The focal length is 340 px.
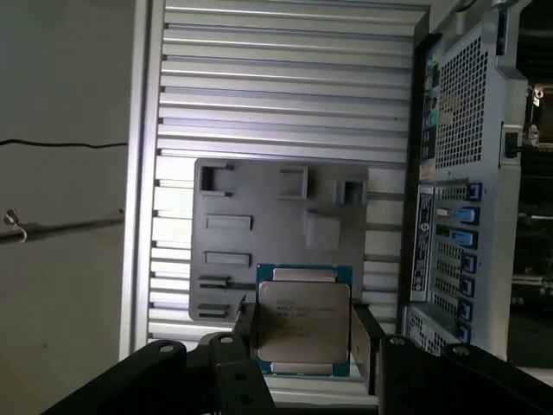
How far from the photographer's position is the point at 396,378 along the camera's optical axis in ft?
0.299

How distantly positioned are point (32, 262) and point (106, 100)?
68.2 centimetres

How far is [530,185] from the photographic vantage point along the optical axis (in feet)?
1.329

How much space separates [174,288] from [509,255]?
0.368 metres

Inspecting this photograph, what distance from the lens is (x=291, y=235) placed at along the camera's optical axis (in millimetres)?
430

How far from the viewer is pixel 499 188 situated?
259 mm

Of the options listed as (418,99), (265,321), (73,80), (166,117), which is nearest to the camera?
(265,321)

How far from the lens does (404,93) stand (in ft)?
1.397

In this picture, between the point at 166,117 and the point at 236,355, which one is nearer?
the point at 236,355

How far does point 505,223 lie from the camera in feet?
0.853

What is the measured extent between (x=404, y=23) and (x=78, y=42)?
1.310 meters

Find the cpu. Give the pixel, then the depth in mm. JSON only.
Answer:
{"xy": [302, 324], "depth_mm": 158}

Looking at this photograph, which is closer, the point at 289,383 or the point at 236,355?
the point at 236,355

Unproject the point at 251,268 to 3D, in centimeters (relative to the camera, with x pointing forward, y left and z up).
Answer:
(43.2, 3.2, -7.2)

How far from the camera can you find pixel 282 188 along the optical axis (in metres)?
0.428

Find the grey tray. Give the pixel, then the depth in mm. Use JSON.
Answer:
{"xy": [260, 234], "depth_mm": 430}

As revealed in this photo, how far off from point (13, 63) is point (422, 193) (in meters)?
1.565

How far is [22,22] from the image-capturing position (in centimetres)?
128.0

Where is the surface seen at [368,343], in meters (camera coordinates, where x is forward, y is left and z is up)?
(0.125, -0.034, -0.049)
